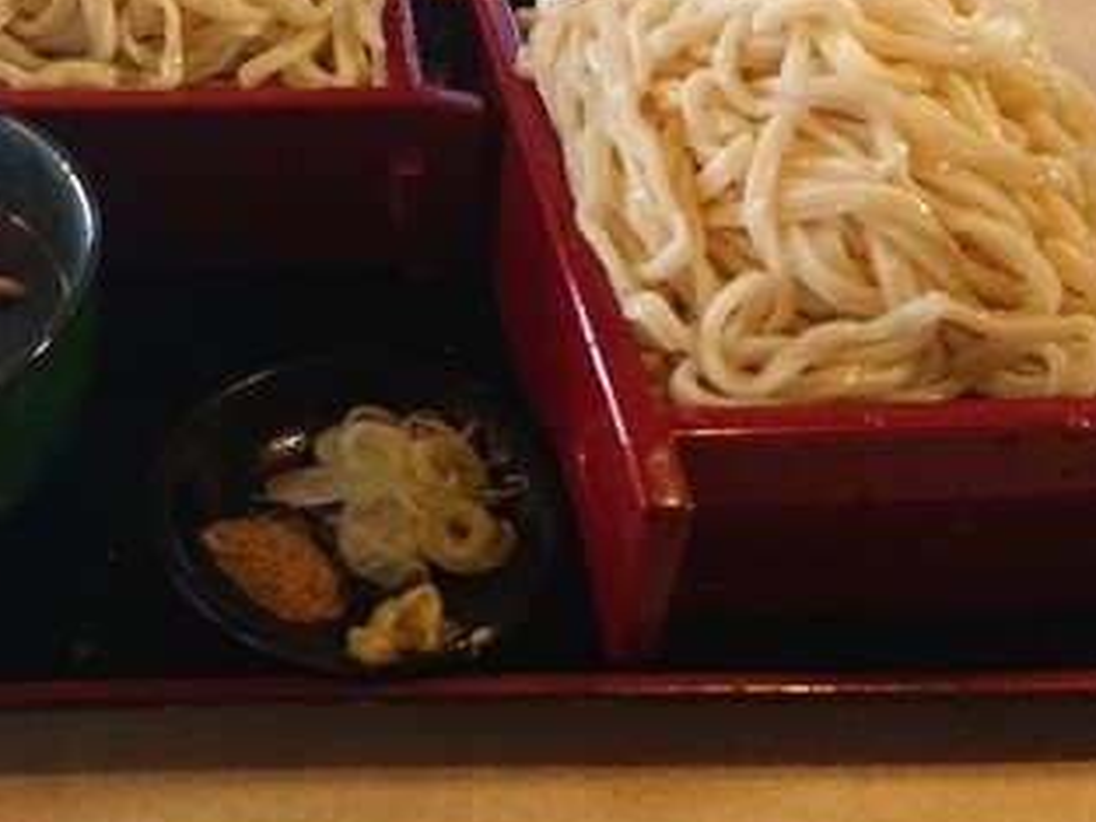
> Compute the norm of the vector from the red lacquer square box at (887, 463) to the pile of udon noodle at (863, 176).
6.8 cm
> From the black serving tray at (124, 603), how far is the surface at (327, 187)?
12.4 cm
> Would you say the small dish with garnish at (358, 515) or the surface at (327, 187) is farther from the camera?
the surface at (327, 187)
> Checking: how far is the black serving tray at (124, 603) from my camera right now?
42.0 cm
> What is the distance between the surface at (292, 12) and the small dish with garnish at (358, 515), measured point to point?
14.5 cm
